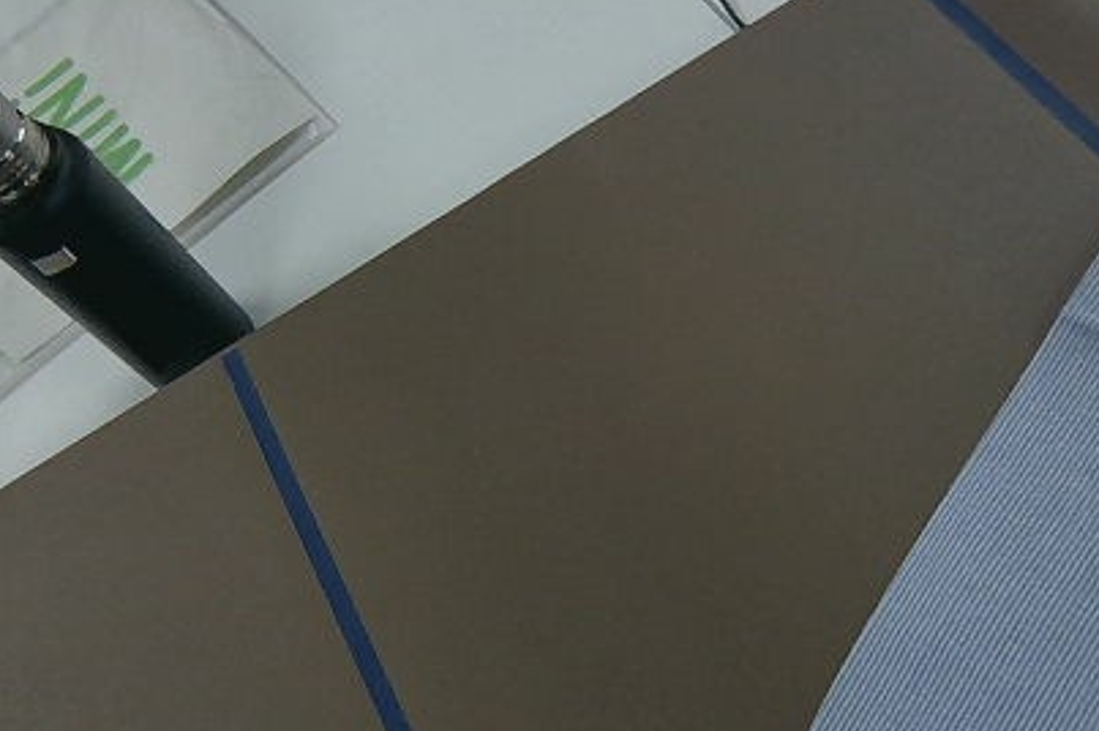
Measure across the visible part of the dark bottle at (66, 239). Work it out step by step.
Actual size ≈ 7.0 cm
Edges: (27, 279), (122, 184)
Size in the image = √((122 − 27)² + (279 − 184)²) = 134 px
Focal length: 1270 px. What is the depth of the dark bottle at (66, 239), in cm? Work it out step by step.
Distance from the camera = focal length × actual size / size in the image = 1270 × 7.0 / 134 = 66.3 cm
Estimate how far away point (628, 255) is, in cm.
61.4
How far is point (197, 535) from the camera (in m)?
0.606
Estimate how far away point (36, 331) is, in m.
0.844
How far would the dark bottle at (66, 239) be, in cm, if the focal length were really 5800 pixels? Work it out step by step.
Distance from the camera = focal length × actual size / size in the image = 5800 × 7.0 / 134 = 303.0 cm
